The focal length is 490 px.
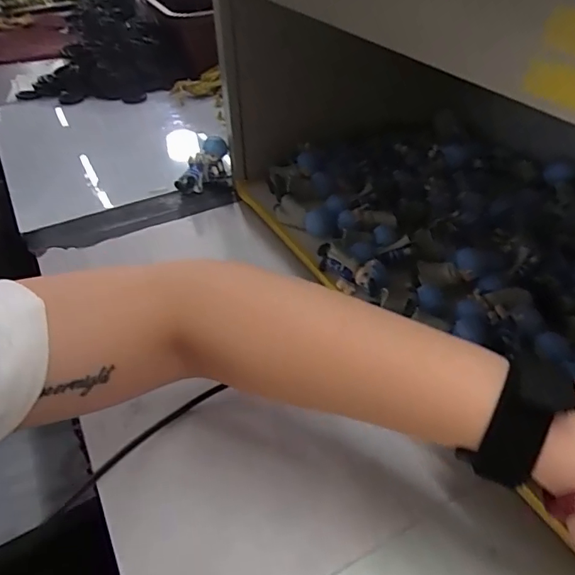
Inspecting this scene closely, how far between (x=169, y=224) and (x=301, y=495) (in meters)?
0.331

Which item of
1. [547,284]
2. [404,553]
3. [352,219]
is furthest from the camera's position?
[352,219]

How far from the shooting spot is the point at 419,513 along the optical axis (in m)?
0.297

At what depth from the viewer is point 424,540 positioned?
0.286m

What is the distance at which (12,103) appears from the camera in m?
0.768

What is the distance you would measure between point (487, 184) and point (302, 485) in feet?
1.203

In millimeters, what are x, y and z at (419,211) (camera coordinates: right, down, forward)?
(132, -76, 483)

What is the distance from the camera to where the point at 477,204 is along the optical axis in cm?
48.4

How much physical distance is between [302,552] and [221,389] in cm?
12.3

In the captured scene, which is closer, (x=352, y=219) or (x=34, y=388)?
(x=34, y=388)

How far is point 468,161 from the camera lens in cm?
52.4

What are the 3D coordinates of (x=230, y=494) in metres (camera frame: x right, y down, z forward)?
(-0.037, 0.134, 0.314)

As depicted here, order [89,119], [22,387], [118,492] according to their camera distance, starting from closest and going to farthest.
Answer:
[22,387], [118,492], [89,119]

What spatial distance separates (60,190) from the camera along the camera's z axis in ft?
2.992

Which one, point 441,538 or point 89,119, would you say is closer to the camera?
point 441,538

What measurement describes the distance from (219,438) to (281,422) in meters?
0.044

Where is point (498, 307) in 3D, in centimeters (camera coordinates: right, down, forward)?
(15.9, 1.5, 36.7)

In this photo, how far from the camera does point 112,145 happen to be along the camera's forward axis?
819 mm

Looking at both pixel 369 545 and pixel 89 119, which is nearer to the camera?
pixel 369 545

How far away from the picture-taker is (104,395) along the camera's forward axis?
25.6 centimetres

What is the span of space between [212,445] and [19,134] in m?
0.728

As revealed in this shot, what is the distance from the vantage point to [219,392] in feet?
1.176

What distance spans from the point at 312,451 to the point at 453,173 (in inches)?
13.33
